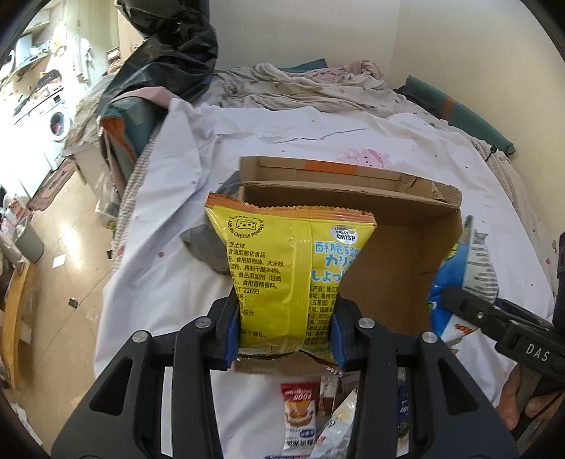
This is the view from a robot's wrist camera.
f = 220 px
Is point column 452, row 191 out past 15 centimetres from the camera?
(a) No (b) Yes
b
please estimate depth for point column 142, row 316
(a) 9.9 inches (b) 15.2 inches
a
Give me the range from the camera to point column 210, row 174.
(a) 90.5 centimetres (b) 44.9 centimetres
b
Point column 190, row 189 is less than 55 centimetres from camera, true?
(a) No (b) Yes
b
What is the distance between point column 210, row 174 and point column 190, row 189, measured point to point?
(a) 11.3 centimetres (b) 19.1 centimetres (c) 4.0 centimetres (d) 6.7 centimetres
d
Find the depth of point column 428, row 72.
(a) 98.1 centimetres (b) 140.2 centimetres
a
